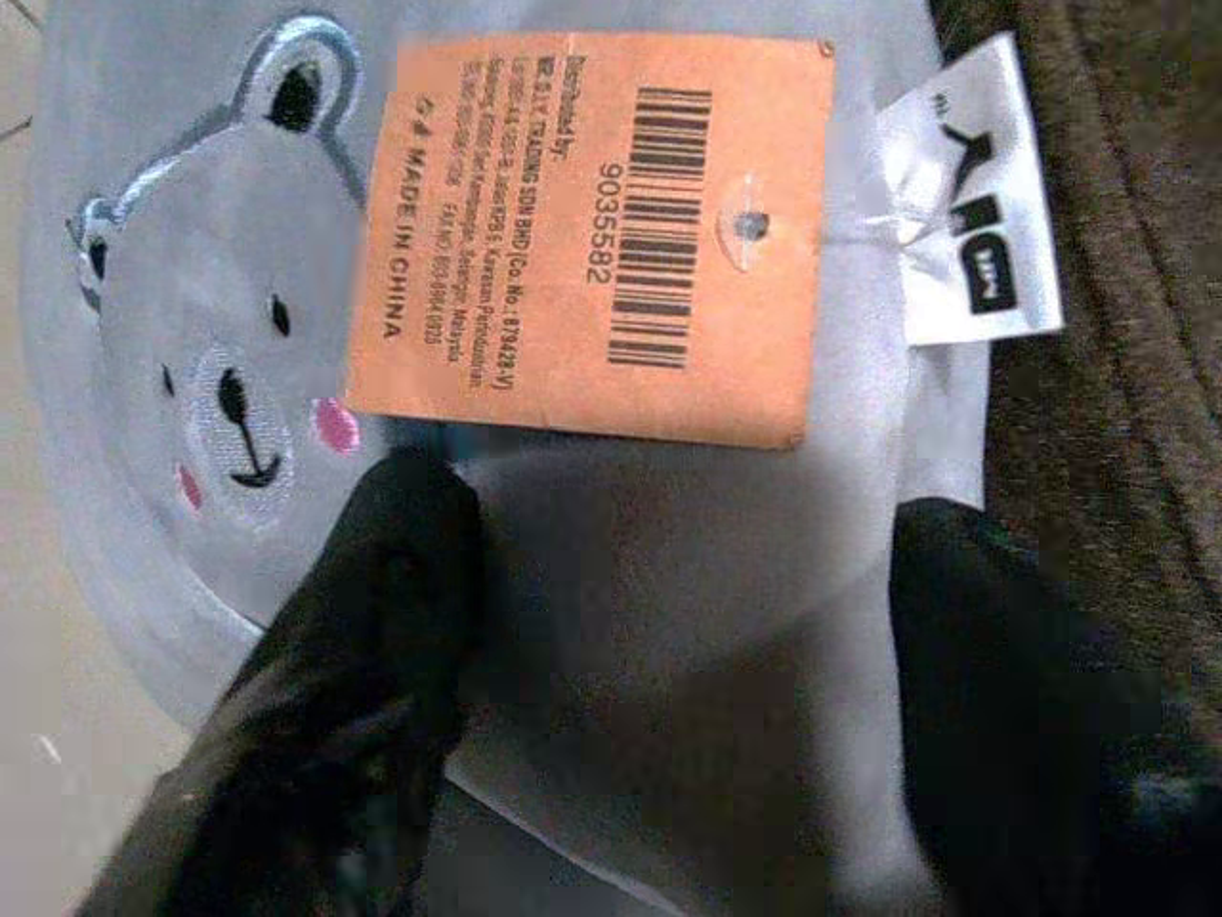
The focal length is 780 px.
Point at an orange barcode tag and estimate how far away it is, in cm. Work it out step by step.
Position in the image: (606, 235)
Edges: (368, 212), (819, 245)
Size in pixels = sqrt((819 - 368)^2 + (245 - 212)^2) = 452 px
Actual size: about 4.9 cm
Distance from the camera = focal length * actual size / size in pixels = 780 * 4.9 / 452 = 8.5 cm
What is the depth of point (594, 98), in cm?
7.8
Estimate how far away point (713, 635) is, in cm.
8.4
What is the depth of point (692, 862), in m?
0.09
